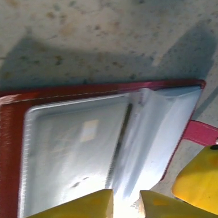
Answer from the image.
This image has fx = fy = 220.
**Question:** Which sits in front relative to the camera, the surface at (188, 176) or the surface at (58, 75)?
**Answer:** The surface at (58, 75)

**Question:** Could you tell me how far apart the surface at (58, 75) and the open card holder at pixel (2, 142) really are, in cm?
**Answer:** Approximately 3.2 cm

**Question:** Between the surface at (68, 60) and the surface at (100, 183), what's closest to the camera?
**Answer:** The surface at (68, 60)

